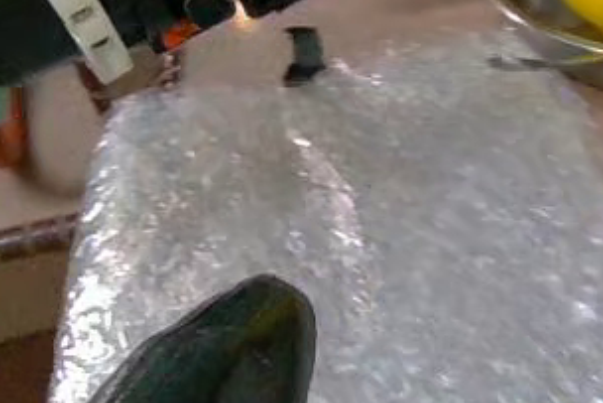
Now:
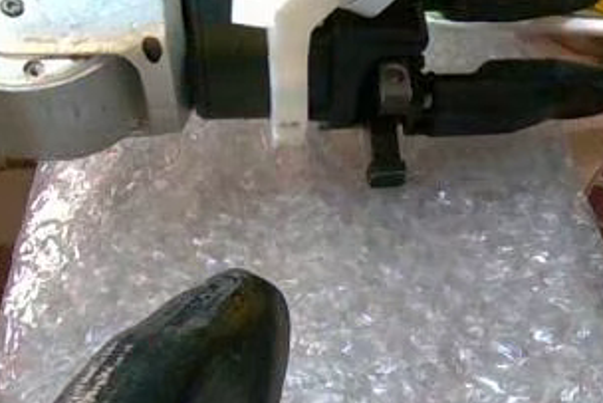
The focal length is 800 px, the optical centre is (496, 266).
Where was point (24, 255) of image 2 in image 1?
[75, 344]
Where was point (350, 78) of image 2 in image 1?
moved
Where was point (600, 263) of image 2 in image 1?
out of view
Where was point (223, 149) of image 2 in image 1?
[272, 211]
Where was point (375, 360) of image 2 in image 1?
out of view
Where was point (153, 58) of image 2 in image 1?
moved
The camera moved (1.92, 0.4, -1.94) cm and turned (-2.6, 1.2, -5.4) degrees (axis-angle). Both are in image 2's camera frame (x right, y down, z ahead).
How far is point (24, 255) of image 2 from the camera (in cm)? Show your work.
In image 1: (75, 344)
Lens distortion: small
Without the rotation = (75, 344) rotated by (2.6, -1.2, 5.4) degrees = (51, 267)
Parallax in x = 51 - 24 = 27 px
Pixels from centre = 51 - 496 = -445 px
Depth = (focal length * move right - pixels from centre * move ahead) / parallax = (800 * 1.92 - (-445) * (-1.94)) / 27 = (1536 - 863.3) / 27 = 672.7 / 27 = 24.9 cm
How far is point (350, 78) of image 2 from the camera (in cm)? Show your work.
In image 1: it moved, so can't triangulate
Depth ~ 23.4 cm
